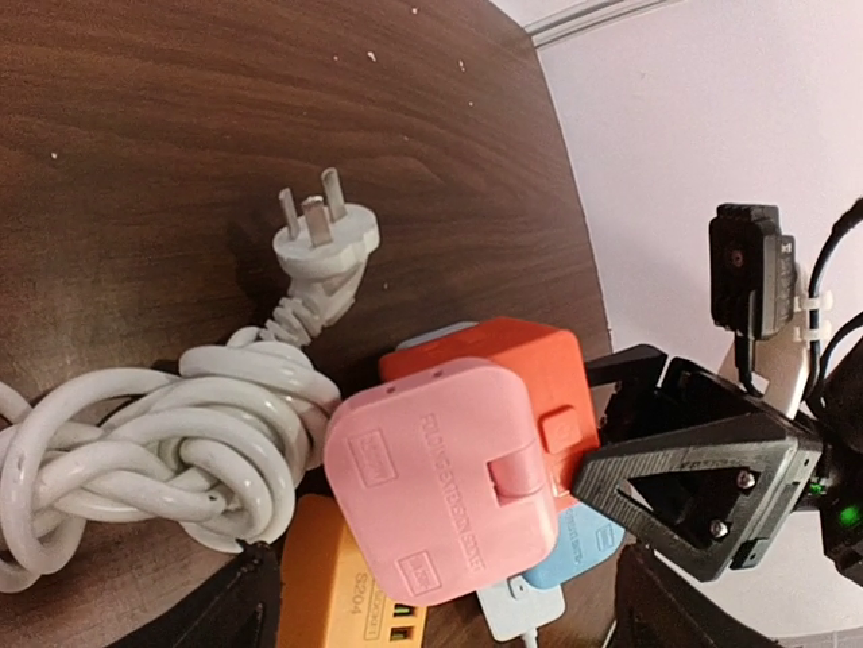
If this photo were rotated 90 degrees clockwise, would the orange socket strip at (544, 354) end up below or above the white plug at (325, 246)?
=> Below
To shrink the gap between the white plug at (325, 246) and the orange socket strip at (544, 354), which way in the picture should the white plug at (325, 246) be slid, right or left?
=> Right
